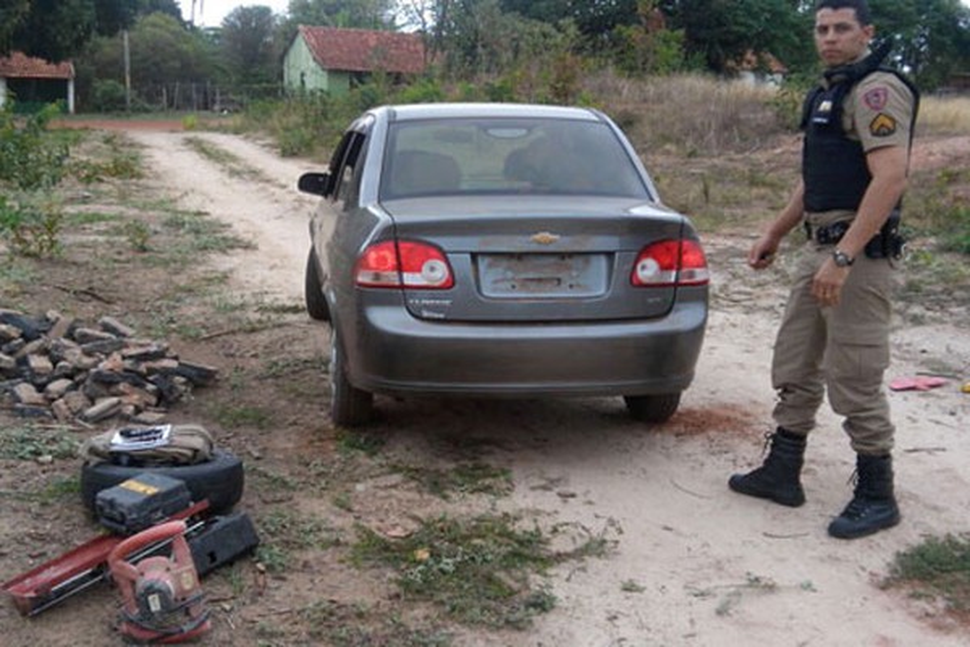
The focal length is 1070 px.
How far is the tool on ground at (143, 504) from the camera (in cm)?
349.8
